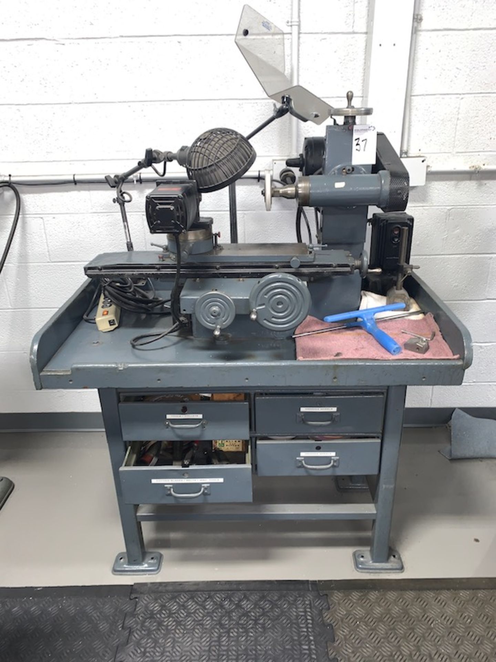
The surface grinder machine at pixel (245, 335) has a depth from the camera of 196.6 cm.
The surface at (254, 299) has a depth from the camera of 182.0 cm.
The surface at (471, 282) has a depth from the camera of 275.5 cm.
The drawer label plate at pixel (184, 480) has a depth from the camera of 204.1 cm.
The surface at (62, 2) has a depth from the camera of 235.6 cm.
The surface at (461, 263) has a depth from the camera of 271.6 cm.
